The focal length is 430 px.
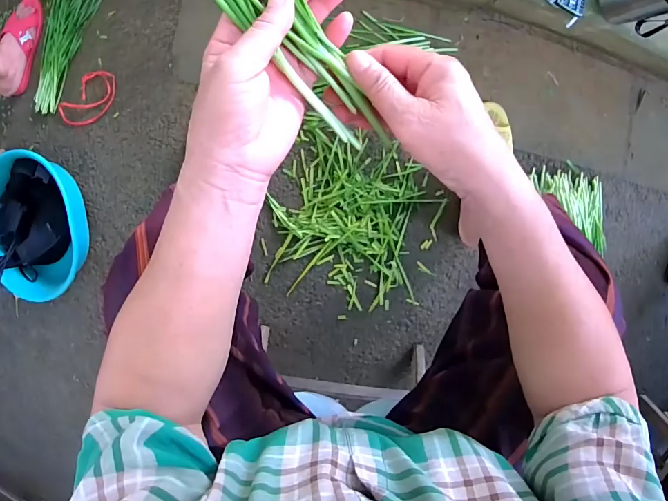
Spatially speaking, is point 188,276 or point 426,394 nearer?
point 188,276

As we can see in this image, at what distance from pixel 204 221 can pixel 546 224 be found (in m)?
0.220

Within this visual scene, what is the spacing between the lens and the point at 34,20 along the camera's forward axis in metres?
0.678

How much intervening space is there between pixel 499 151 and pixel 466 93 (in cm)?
4.2

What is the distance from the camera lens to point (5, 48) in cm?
62.7

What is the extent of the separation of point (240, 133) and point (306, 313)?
63.6 centimetres

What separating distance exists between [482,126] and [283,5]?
5.72 inches

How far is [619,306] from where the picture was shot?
1.080ft

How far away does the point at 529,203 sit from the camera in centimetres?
24.8

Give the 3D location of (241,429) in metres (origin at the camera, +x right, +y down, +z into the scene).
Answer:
(-0.087, 0.185, 0.398)

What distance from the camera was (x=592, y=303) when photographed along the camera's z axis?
0.876 feet

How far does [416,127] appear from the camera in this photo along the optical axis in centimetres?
25.1

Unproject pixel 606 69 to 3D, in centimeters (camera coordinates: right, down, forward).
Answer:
(62.0, -35.4, 73.4)

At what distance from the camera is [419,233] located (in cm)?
79.9

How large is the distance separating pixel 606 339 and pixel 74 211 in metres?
0.835

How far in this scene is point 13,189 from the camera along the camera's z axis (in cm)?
72.0

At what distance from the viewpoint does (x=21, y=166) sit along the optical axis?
0.689 meters

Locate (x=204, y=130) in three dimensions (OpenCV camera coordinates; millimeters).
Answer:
(-77, -70, 238)

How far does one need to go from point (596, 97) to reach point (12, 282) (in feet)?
4.436
